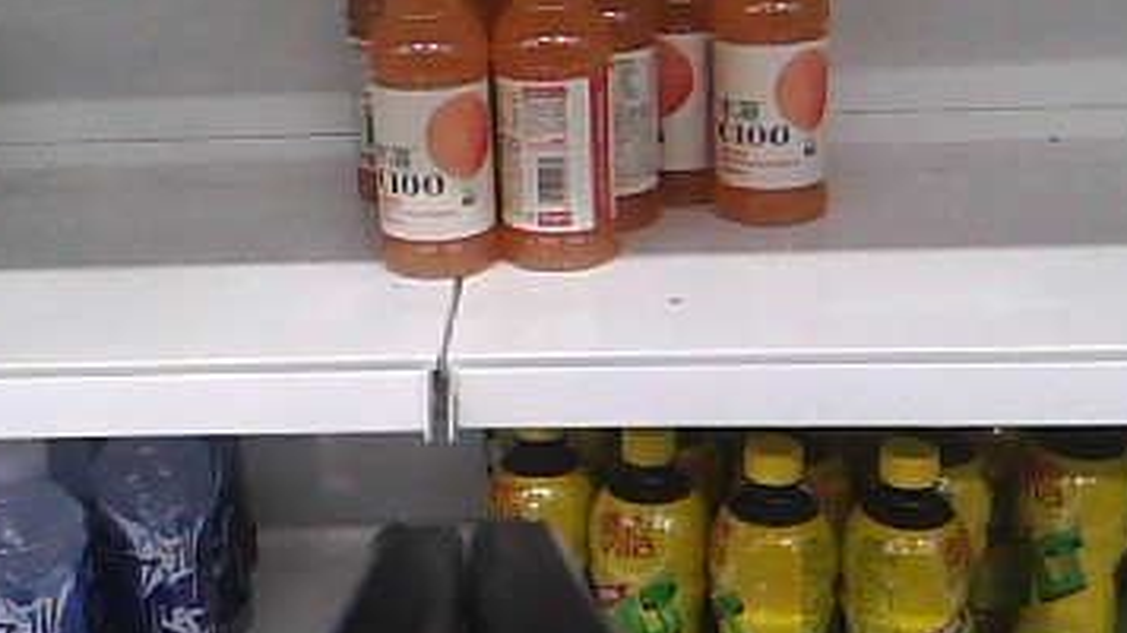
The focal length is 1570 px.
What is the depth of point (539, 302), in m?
0.79
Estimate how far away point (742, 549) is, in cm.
82.6
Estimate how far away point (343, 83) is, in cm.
104.3
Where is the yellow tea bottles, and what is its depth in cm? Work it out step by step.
Location: (780, 609)
Opposite edges: (712, 619), (832, 621)
Size in pixels = sqrt((832 - 712)^2 + (621 - 619)^2) = 120 px
Actual size: about 6.3 cm
Distance = focal length * actual size / size in pixels = 1570 * 6.3 / 120 = 82.4 cm
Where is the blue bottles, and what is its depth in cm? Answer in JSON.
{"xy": [20, 628], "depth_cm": 87.3}
